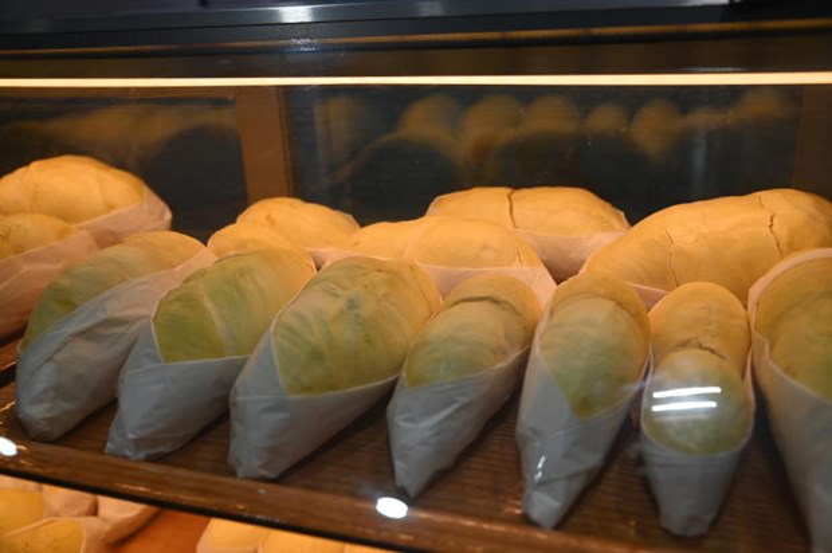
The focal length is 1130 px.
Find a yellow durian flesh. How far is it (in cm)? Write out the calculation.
Location: (108, 274)
Endpoints: (20, 342), (185, 235)
Apparent size = sqrt((185 - 20)^2 + (342 - 235)^2) = 197 px
True size ≈ 17.7 cm
Distance from the camera = focal length * true size / apparent size = 1130 * 17.7 / 197 = 101.5 cm
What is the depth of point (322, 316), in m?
0.910
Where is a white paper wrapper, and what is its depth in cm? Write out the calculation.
Location: (463, 273)
Endpoints: (316, 254), (554, 283)
Apparent size = sqrt((554 - 316)^2 + (283 - 254)^2) = 240 px
True size ≈ 21.8 cm
Distance from the camera = focal length * true size / apparent size = 1130 * 21.8 / 240 = 102.6 cm
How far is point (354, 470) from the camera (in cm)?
89.5
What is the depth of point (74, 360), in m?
0.971
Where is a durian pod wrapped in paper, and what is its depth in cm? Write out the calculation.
Location: (697, 403)
Endpoints: (686, 534), (705, 282)
Apparent size = sqrt((705 - 686)^2 + (534 - 282)^2) = 253 px
True size ≈ 18.3 cm
Distance from the camera = focal length * true size / apparent size = 1130 * 18.3 / 253 = 81.7 cm
